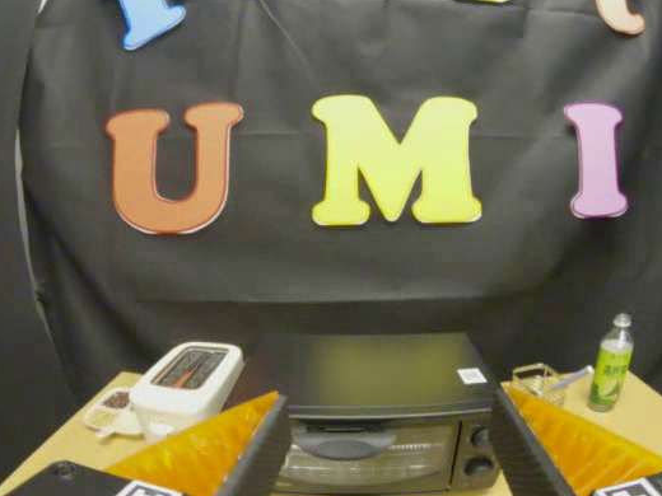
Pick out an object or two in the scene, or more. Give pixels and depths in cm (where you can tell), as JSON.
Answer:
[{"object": "green bottle", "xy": [612, 363], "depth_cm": 54.0}, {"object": "small wire basket", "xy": [536, 379]}, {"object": "knobs", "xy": [478, 466], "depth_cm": 40.0}, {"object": "toaster oven", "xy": [381, 422], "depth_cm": 39.5}, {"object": "white toaster", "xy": [185, 387], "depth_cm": 50.8}]

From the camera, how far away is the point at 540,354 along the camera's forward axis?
832mm

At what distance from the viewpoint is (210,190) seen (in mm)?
818

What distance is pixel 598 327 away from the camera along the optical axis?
82.2 centimetres

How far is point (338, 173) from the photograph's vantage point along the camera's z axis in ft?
2.683

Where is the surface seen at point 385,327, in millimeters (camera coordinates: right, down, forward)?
(105, 183, 813)

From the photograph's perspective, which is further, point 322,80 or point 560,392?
point 322,80

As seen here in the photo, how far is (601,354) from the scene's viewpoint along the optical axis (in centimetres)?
56.3

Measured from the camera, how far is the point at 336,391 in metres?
0.450

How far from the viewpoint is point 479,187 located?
80.6cm

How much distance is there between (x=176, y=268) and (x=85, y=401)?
521 mm

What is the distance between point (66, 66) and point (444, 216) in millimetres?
984

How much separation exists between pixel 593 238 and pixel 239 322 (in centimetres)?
79.5

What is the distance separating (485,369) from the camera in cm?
47.4

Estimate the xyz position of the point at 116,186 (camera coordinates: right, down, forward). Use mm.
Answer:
(-470, -150, 812)

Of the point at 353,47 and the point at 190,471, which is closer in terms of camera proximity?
the point at 190,471

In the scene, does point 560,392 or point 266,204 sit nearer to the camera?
point 560,392

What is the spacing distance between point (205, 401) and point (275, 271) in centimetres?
38.4
